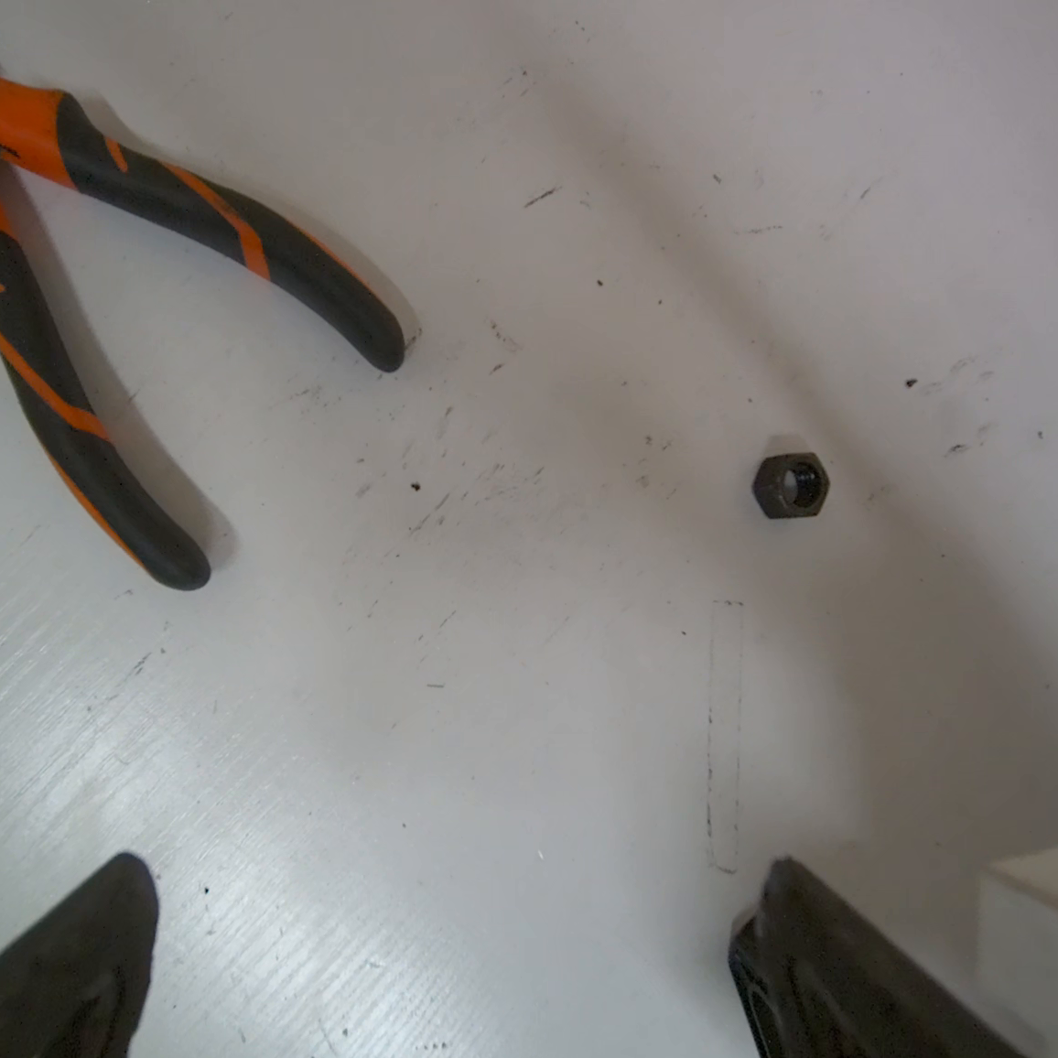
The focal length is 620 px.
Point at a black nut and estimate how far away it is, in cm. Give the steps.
Pixel: (793, 482)
Edge pixels: (752, 488), (828, 483)
Span in pixels = sqrt((828 - 752)**2 + (488 - 483)**2) = 76 px
True span ~ 2.5 cm
Distance = focal length * true span / span in pixels = 620 * 2.5 / 76 = 20.4 cm
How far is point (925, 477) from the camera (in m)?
0.232
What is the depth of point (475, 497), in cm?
19.6
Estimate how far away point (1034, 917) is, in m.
0.115
